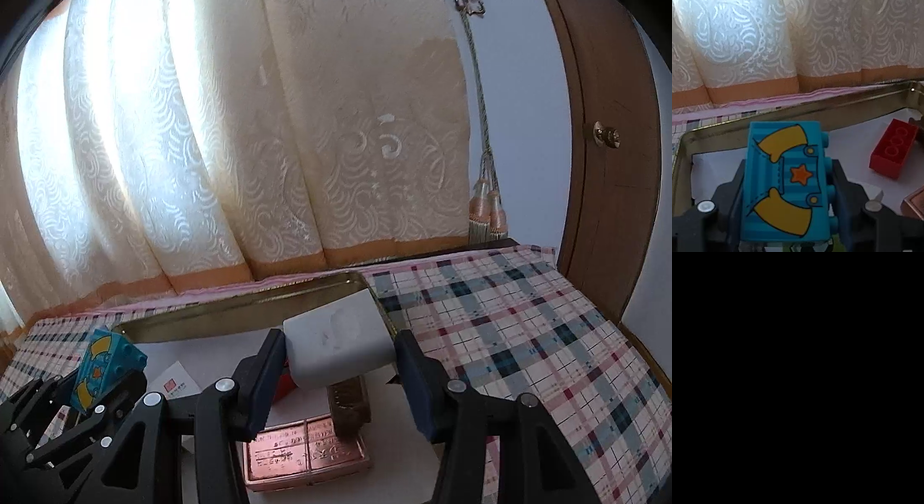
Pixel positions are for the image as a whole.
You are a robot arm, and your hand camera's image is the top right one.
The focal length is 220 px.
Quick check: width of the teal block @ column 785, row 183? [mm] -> 38 mm
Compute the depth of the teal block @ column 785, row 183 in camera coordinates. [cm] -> 9.3 cm
